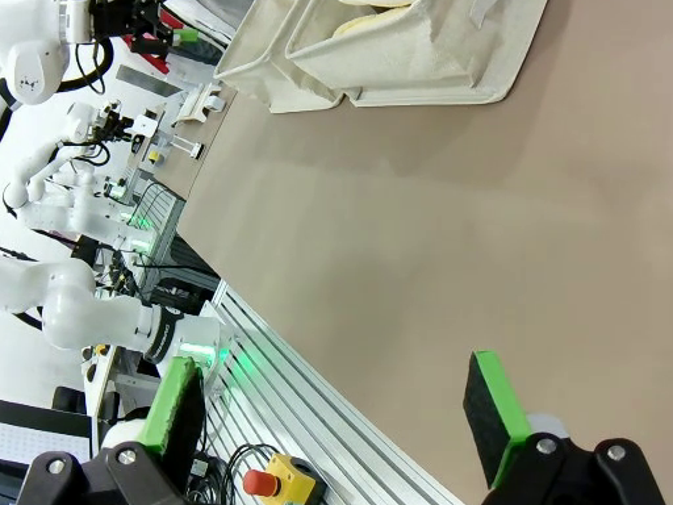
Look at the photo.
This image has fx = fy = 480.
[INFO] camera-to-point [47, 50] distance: 1.8ft
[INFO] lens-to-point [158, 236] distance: 6.8ft
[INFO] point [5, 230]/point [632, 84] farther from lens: point [5, 230]
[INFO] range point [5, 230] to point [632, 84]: 15.3ft
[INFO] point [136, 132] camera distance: 6.0ft
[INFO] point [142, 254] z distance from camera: 6.9ft
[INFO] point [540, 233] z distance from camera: 1.1ft
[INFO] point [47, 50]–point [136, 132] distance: 4.4ft
